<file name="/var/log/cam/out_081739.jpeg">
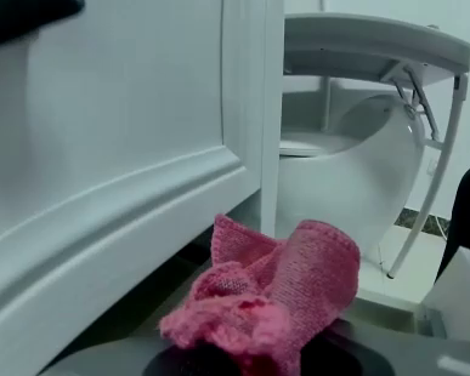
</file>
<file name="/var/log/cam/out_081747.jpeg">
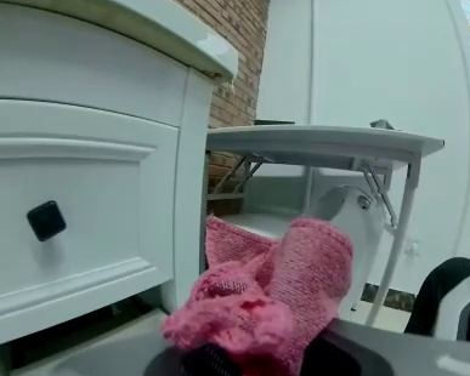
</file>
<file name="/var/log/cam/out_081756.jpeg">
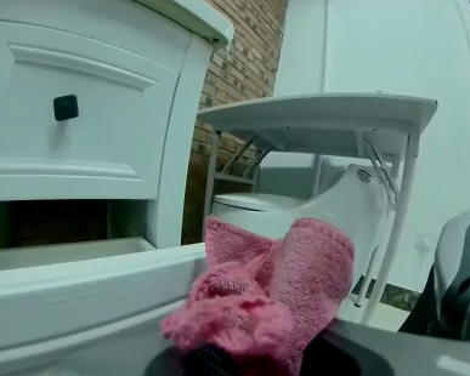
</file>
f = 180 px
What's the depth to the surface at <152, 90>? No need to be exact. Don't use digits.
twenty-seven centimetres
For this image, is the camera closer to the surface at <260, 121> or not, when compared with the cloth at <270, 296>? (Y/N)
N
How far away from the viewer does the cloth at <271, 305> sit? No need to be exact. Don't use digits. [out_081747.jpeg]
six centimetres
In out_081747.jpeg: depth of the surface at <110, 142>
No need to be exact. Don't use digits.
eighteen centimetres
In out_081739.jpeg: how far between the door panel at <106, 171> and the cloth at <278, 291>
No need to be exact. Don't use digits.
eight centimetres
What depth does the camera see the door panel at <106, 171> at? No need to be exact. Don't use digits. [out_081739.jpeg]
six centimetres
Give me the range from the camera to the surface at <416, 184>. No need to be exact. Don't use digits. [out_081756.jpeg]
sixty-five centimetres
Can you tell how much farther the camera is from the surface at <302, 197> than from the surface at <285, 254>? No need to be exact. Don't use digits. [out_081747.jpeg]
ninety-four centimetres
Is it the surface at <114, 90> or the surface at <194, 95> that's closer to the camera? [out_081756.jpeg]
the surface at <114, 90>
